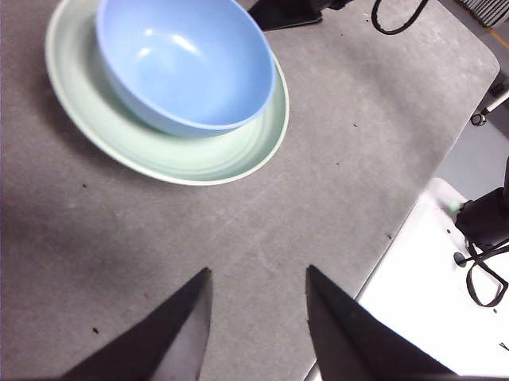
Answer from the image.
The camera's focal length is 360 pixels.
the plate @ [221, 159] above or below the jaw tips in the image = above
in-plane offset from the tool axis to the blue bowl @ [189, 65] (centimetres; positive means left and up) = (+7, +6)
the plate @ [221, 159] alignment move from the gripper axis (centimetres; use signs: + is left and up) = (+4, -3)
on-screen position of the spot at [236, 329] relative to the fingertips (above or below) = below
